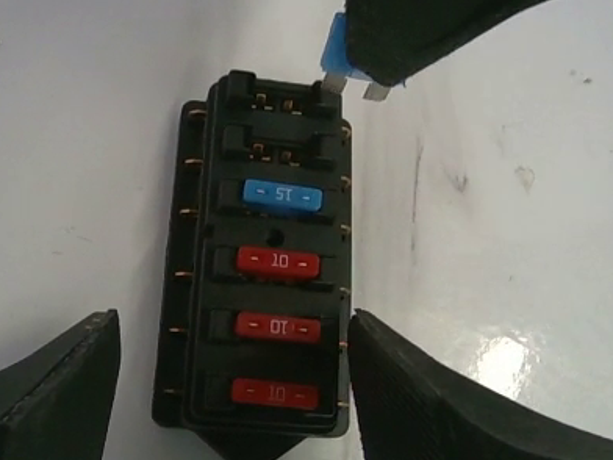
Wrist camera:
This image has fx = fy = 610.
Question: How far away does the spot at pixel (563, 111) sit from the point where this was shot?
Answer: About 0.224 m

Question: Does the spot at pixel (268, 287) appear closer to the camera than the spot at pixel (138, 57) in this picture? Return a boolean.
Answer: True

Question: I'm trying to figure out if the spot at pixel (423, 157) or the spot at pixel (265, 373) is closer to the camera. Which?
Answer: The spot at pixel (265, 373)

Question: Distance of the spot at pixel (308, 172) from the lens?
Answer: About 0.163 m

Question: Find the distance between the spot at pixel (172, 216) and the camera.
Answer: About 0.171 m

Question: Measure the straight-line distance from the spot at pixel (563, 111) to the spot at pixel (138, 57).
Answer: About 0.146 m

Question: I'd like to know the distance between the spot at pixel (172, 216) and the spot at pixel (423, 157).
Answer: About 0.085 m

